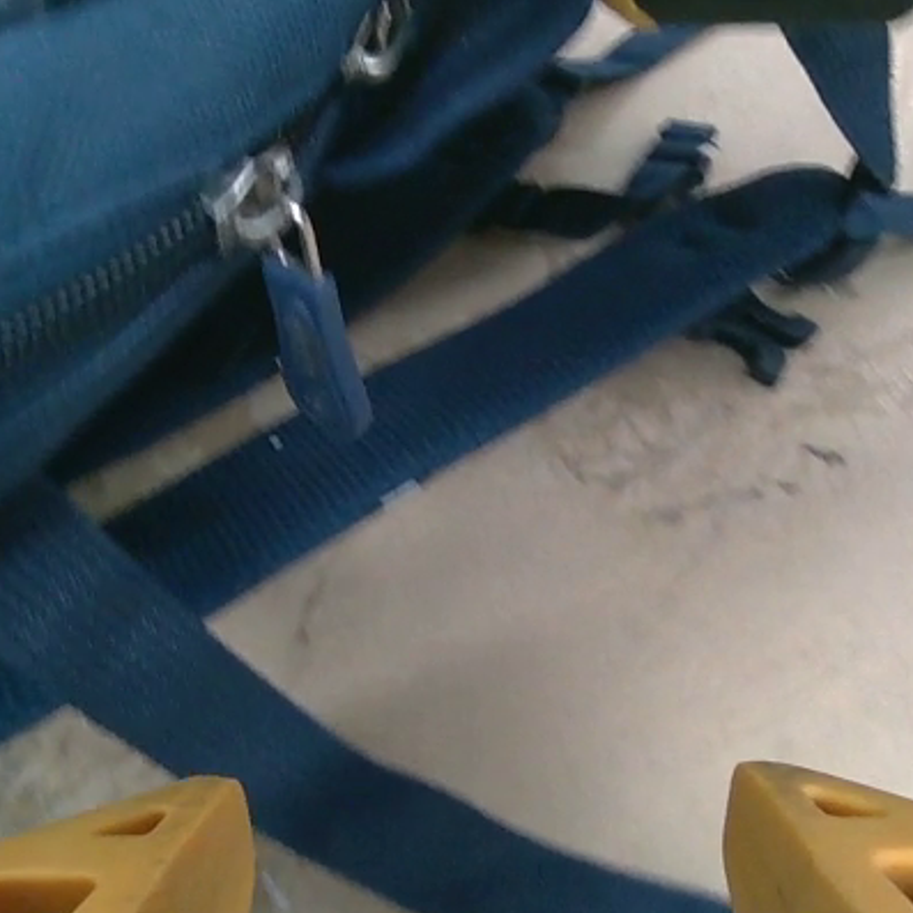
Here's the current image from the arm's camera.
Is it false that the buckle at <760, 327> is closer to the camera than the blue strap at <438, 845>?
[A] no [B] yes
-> B
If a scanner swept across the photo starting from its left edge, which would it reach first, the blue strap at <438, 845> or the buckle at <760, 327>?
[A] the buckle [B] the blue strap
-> B
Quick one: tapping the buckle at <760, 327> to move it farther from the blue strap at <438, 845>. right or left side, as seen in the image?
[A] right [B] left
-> B
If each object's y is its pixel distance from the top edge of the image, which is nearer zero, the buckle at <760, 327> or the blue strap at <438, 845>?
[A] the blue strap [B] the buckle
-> B
